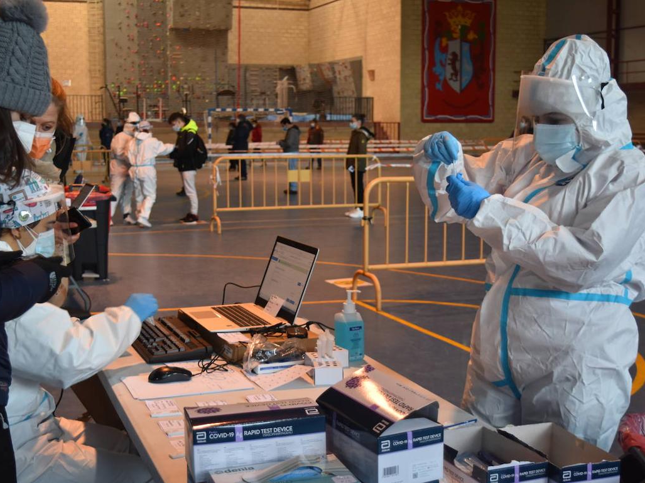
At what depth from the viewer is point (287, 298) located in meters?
3.42

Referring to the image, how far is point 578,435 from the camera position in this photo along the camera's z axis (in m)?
2.64

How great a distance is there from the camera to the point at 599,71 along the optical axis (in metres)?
2.66

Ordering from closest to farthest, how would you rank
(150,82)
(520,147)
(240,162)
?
(520,147) → (240,162) → (150,82)

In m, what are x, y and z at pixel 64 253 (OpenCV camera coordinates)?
(-0.94, 0.04, 2.82)

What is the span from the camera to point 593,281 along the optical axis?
254 centimetres

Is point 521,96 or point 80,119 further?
point 80,119

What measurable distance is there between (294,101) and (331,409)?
30542 millimetres

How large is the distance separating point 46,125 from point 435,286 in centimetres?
549

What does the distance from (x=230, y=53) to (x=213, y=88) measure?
4.29m

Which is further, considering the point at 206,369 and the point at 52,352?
the point at 206,369

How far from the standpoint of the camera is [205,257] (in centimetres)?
938

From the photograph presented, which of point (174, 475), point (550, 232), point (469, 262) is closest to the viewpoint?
point (174, 475)

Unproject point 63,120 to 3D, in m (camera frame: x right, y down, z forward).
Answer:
(-1.08, -0.50, 3.23)

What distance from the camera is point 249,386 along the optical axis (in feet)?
9.00

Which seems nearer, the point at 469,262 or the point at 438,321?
the point at 438,321

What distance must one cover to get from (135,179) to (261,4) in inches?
868

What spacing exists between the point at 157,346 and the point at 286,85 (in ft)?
91.7

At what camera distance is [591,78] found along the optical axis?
8.70 feet

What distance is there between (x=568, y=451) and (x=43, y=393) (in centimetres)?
169

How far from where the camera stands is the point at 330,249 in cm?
986

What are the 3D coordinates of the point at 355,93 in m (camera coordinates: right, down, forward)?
(1.25, -5.69, 30.04)

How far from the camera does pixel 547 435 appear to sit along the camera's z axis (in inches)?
86.0
